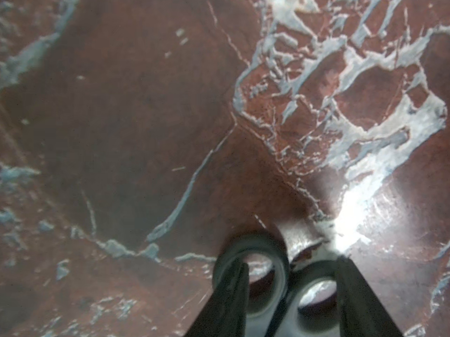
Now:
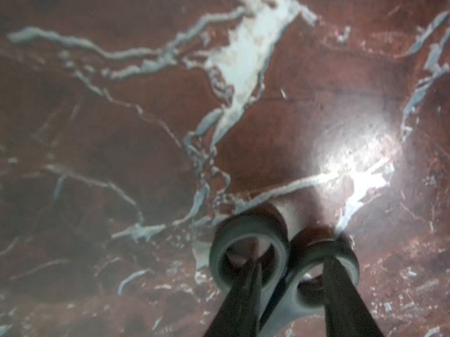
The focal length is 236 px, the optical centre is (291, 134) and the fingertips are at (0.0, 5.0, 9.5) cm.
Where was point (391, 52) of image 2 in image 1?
[422, 258]
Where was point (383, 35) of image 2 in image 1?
[417, 248]
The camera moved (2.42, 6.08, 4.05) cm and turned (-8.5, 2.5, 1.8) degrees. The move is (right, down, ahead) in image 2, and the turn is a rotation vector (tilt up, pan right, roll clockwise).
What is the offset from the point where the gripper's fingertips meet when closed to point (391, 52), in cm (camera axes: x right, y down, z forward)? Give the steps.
In image 1: (422, 258)
Lens distortion: small, but non-square pixels can throw off triangulation
Depth ~ 7.9 cm
Right of the camera = (x - centre x) * depth / focal length = (391 - 291) * 7.9 / 236 = 3.3 cm
Down from the camera = (y - centre y) * depth / focal length = (52 - 134) * 7.9 / 236 = -2.7 cm
From the fingertips = (right, down, depth) - fingertips = (3.3, -2.7, 7.9) - (0.0, 5.0, 9.5) = (3.3, -7.7, -1.6) cm
If I closed now, would that point be between the fingertips? no
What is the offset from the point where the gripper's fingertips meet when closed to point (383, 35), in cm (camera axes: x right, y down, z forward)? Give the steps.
In image 1: (417, 248)
Lens distortion: small, but non-square pixels can throw off triangulation
Depth ~ 7.6 cm
Right of the camera ~ 3.0 cm
Down from the camera ~ -3.0 cm
From the fingertips = (right, down, depth) - fingertips = (3.0, -3.0, 7.6) - (0.0, 5.0, 9.5) = (3.0, -8.0, -1.9) cm
If I closed now, would that point be between the fingertips? no
